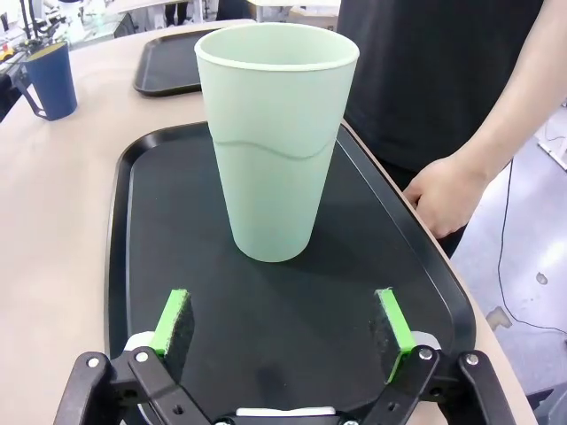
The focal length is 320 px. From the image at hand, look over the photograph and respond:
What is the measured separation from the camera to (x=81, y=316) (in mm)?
215

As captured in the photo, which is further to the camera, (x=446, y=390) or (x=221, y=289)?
(x=221, y=289)

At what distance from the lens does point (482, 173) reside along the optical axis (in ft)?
0.889

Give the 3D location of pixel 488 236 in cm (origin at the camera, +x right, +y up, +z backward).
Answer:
(104.1, -8.8, -140.4)

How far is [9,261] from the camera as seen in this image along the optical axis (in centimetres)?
23.9

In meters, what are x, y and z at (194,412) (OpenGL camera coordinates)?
(-0.022, -0.048, -0.067)

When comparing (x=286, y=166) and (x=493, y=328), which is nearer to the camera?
(x=286, y=166)

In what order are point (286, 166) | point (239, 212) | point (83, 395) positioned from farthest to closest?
1. point (239, 212)
2. point (286, 166)
3. point (83, 395)

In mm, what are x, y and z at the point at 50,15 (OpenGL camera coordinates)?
(-1325, 1160, -1183)

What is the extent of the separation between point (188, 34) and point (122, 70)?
0.213 meters

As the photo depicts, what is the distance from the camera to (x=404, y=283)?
24.5cm

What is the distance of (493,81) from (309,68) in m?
0.281

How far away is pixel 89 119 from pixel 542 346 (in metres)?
1.645

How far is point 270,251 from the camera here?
24.5cm

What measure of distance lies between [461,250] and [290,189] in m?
1.422

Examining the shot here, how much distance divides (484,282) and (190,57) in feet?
4.557

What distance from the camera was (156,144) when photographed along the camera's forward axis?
14.02 inches

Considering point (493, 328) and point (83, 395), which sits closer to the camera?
point (83, 395)

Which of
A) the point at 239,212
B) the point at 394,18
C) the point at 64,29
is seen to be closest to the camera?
the point at 239,212

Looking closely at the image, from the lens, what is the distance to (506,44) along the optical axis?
24.3 cm

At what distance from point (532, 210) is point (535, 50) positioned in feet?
6.008

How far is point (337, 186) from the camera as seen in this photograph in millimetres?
321

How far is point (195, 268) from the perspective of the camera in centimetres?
25.0
